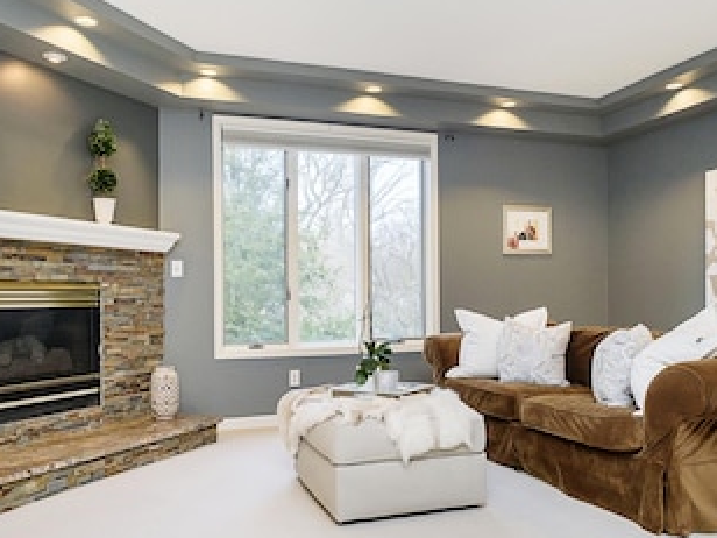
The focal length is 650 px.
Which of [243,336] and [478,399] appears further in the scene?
[243,336]

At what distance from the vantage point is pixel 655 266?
231 inches

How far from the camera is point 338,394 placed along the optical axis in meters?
3.67

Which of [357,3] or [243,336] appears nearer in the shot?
[357,3]

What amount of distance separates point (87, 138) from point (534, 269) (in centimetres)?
397

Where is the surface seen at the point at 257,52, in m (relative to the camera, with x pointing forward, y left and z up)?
(4.65, 0.71, 1.51)

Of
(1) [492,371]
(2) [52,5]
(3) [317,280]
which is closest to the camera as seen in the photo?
(2) [52,5]

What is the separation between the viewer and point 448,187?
5814mm

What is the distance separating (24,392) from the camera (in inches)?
152

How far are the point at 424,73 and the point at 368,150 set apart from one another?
0.82 metres

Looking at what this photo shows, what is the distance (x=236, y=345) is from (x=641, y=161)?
405 cm

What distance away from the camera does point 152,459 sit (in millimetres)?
4009

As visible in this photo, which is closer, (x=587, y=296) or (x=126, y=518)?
(x=126, y=518)

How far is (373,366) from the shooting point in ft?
12.0

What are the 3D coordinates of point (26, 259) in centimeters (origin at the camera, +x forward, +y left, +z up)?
(387, 195, 5)

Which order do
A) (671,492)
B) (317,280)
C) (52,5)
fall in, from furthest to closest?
(317,280) > (52,5) > (671,492)

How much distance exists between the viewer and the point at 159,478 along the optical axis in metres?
3.68

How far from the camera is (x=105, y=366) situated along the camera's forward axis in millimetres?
4389

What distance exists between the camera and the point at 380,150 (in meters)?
5.62

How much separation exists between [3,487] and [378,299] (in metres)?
3.22

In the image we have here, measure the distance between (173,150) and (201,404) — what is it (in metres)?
1.95

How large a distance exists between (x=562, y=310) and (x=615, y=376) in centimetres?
302

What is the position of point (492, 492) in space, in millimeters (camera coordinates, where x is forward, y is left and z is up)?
(3391, -712, -1189)
